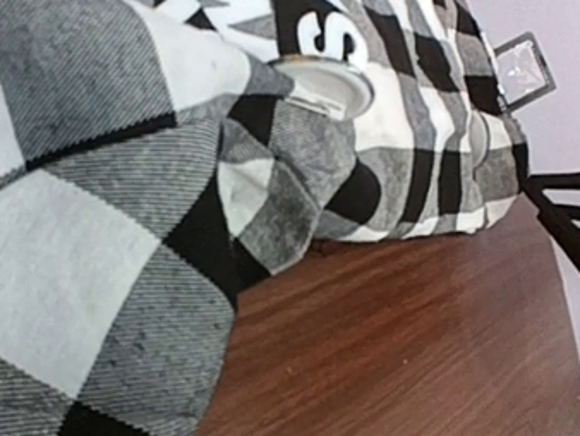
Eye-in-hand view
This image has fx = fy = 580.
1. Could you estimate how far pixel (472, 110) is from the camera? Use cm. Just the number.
37
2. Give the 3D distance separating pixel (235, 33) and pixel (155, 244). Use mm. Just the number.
108
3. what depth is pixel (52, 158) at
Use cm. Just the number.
12
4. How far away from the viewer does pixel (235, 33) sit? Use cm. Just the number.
20
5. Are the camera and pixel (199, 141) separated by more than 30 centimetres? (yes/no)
No.
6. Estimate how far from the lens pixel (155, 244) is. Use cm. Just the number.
13
